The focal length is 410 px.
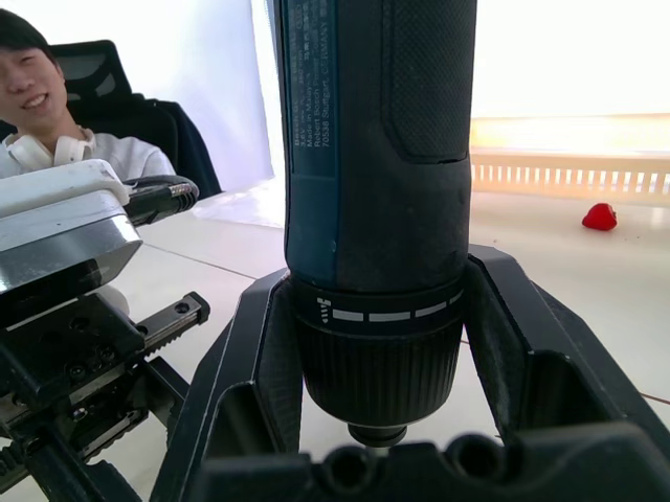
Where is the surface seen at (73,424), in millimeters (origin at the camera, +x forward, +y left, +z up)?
(134, 85, -57)

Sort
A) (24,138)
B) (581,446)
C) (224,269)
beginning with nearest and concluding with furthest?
(581,446), (224,269), (24,138)

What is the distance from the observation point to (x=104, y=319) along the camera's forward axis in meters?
0.138

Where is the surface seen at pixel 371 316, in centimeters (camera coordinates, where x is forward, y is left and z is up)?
(7.4, -0.7, -1.2)

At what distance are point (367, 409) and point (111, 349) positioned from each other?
95mm

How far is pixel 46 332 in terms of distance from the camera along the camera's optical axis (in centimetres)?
12.4

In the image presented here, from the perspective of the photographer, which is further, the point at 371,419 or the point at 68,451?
the point at 68,451

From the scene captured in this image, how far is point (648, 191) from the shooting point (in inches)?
15.15

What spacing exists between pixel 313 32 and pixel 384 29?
0.036 ft

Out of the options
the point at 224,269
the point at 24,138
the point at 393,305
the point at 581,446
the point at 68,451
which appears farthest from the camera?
the point at 24,138

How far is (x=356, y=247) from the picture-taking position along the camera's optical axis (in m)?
0.071

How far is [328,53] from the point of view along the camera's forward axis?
63 mm

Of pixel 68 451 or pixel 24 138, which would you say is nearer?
pixel 68 451

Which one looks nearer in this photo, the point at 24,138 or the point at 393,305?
the point at 393,305

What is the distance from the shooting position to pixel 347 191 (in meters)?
0.069

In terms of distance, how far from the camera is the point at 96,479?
120 mm

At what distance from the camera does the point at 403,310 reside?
7.4cm

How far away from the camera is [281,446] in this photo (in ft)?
0.217

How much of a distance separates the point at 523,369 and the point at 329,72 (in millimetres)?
54

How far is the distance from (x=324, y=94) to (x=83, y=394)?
125 mm

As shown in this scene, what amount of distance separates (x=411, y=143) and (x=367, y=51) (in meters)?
0.016

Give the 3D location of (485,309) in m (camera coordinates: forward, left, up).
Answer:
(0.073, -0.027, -0.011)
